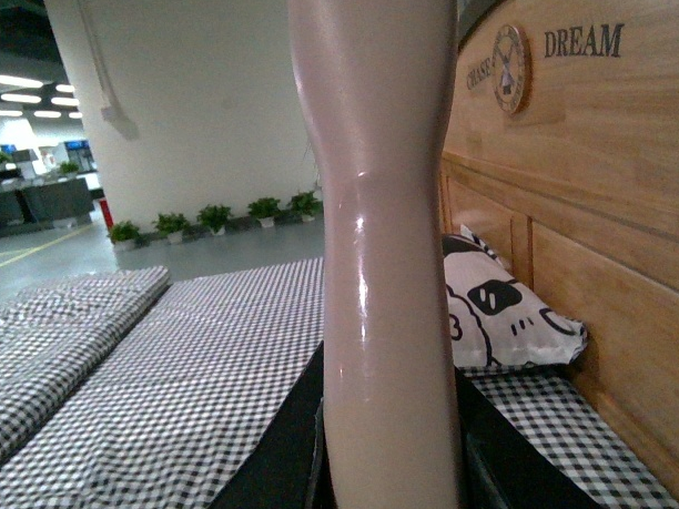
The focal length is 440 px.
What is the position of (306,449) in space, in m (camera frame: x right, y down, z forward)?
(-0.005, 0.031, 0.070)

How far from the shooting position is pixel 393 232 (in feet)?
0.271

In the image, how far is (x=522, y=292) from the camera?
2.460 ft

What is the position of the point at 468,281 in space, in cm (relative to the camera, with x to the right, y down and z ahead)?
(22.9, 4.7, 78.3)

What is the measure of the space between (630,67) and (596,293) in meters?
0.296

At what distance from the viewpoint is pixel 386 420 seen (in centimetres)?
7.1

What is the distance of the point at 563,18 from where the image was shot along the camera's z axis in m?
0.610

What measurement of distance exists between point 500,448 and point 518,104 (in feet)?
2.679

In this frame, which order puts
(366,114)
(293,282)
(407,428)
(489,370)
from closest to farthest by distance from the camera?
1. (407,428)
2. (366,114)
3. (489,370)
4. (293,282)

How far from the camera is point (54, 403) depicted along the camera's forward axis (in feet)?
2.917

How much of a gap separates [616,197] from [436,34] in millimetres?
560

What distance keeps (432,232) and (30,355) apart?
1.184m

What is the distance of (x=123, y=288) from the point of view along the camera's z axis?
1354 millimetres

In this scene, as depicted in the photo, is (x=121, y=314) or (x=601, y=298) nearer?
(x=601, y=298)

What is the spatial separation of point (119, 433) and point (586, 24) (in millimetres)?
980

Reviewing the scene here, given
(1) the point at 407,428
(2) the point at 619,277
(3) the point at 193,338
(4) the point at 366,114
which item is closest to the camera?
(1) the point at 407,428

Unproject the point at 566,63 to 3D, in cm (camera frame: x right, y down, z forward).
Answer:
(32.0, -26.9, 61.9)

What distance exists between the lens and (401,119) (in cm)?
9.0

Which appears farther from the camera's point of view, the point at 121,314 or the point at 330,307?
the point at 121,314

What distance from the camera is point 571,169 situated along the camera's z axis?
64.2cm

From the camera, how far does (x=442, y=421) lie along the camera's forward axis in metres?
0.072

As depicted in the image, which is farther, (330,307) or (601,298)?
(601,298)

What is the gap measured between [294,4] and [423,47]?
36mm
